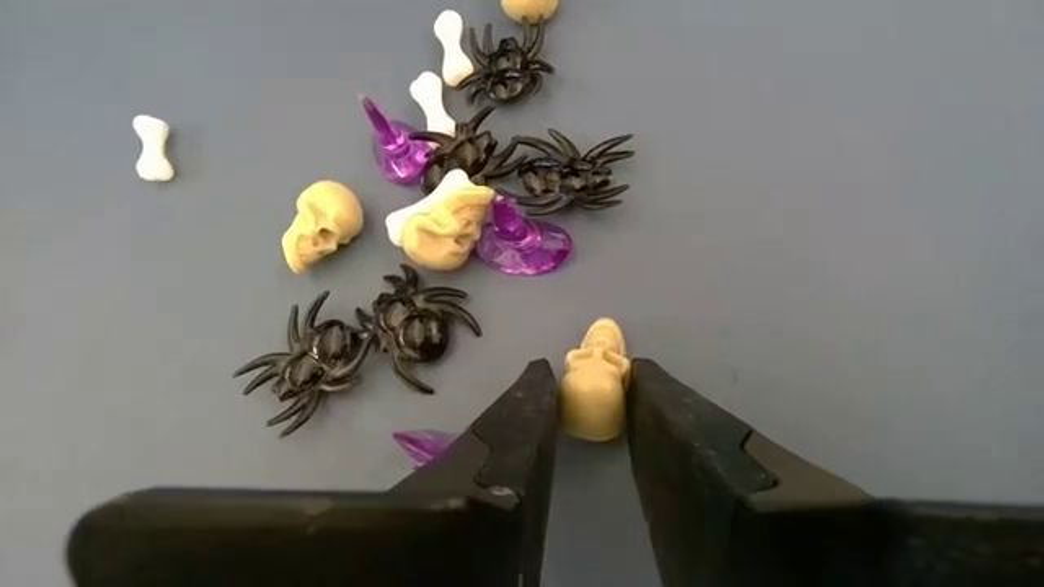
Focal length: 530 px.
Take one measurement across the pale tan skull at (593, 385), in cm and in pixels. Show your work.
Actual size ≈ 2.6 cm
Endpoints: (588, 441), (601, 319)
Size in pixels = √((601 − 588)² + (441 − 319)²) = 123 px
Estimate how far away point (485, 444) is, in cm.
7.0
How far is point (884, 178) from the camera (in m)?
0.113
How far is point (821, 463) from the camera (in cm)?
9.6
